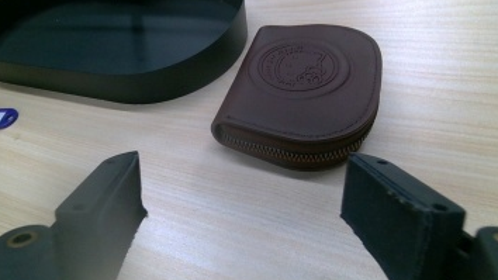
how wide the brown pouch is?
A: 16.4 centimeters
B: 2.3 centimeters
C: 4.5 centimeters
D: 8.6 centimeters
D

